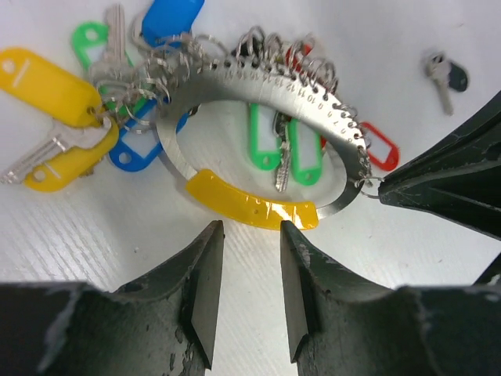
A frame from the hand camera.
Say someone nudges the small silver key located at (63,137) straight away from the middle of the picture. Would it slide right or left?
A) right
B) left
B) left
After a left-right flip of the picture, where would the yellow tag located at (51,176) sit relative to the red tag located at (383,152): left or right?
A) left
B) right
B) right
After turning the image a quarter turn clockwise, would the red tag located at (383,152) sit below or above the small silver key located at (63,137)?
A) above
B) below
B) below
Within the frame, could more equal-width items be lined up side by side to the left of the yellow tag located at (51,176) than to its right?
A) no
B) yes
A) no
